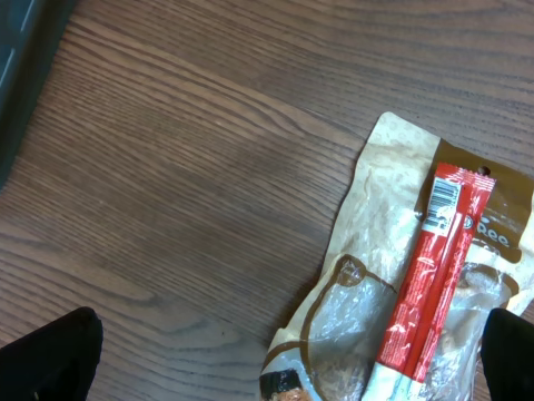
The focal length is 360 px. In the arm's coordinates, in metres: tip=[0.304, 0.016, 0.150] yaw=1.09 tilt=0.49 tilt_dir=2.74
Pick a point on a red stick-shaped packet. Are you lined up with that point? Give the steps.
Red stick-shaped packet: at (462, 188)
Going straight down, the gripper lands at: (295, 257)
Offset right in the picture ≈ 0.099 m
Offset up in the picture ≈ 0.046 m
Picture right, in the arm's axes = (cos(yaw), sin(yaw)) = (cos(1.09), sin(1.09)) = (0.462, 0.887)
Picture up, in the arm's axes = (-sin(yaw), cos(yaw)) = (-0.887, 0.462)
Move = offset right · picture right + offset up · picture up = 0.099 · (0.462, 0.887) + 0.046 · (-0.887, 0.462) = (0.005, 0.109) m
Goal = tip + move = (0.304, 0.016) + (0.005, 0.109) = (0.309, 0.125) m
Length of the move = √(0.005² + 0.109²) = 0.109 m
Lined up (within 0.02 m)? 0.109 ≥ 0.02, so no
